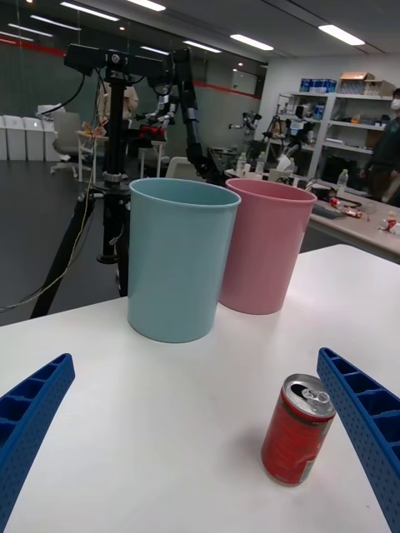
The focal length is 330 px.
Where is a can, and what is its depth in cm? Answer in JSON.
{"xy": [302, 415], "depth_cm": 28.8}
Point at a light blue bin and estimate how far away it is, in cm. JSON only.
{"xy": [178, 245], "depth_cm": 43.2}
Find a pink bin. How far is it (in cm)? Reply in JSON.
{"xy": [268, 230], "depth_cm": 54.0}
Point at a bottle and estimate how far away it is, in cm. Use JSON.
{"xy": [241, 163], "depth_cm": 260.6}
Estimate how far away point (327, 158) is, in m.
7.057
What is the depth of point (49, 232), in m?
3.106
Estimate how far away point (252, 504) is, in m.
0.306
